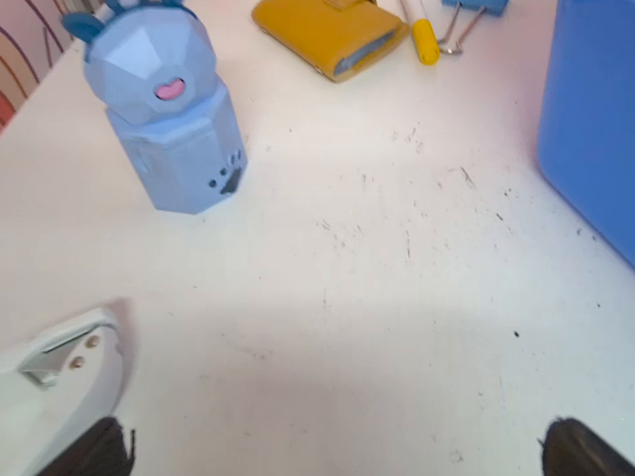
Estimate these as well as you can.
is the robot hand on the right or left of the blue toy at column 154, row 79 in this shot? Right.
In the photo, which way is away from the blue toy for the gripper, vertically speaking? Down.
